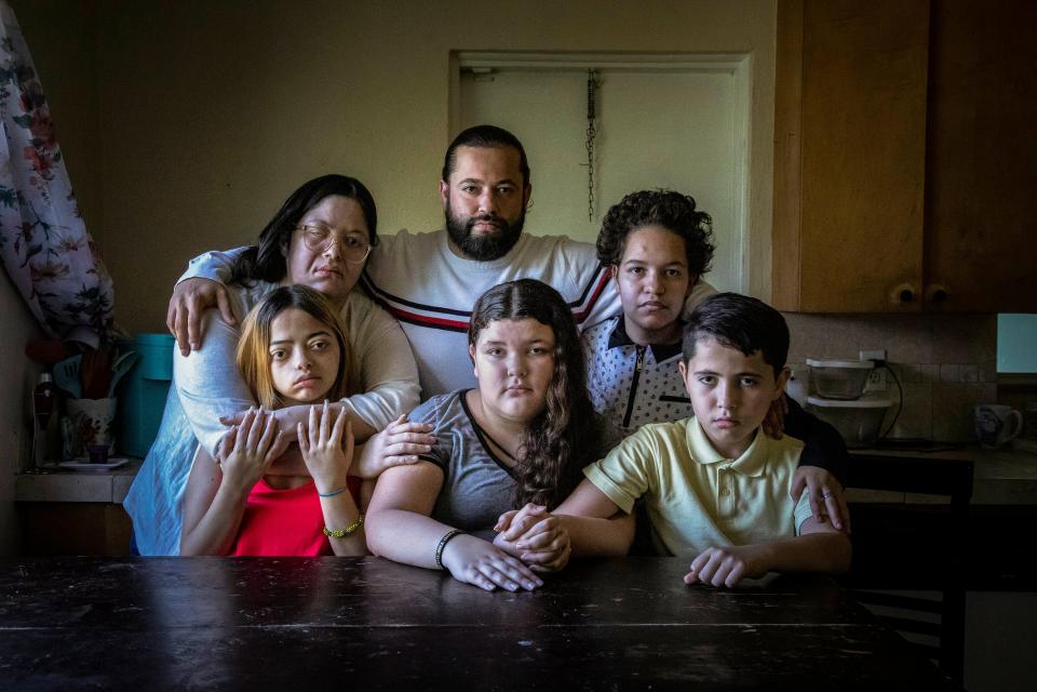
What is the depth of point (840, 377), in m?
3.385
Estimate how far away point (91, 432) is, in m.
2.906
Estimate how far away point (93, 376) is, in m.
2.910
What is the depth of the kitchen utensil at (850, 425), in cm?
335.2
